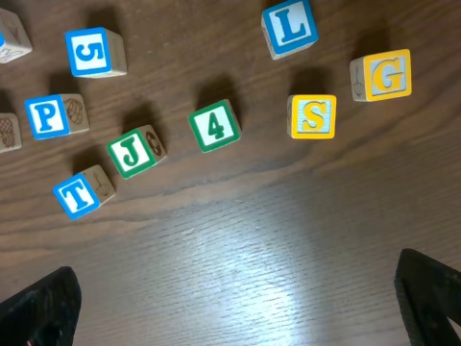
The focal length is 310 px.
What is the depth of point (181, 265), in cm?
28.4
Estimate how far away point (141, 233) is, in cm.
27.9
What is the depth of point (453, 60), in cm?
22.7
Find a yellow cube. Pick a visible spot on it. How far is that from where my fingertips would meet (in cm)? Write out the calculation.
Where the fingertips would meet: at (226, 286), depth ≈ 9.5 cm
Yellow cube: at (385, 67), depth ≈ 20.4 cm
Ahead = object depth - fingertip depth = 20.4 - 9.5 = 10.9 cm
Right of the fingertips ≈ 10.5 cm
Down from the fingertips ≈ -10.3 cm
Total distance = √(ahead² + right² + down²) = √(10.9² + 10.5² + (-10.3)²) = 18.3 cm
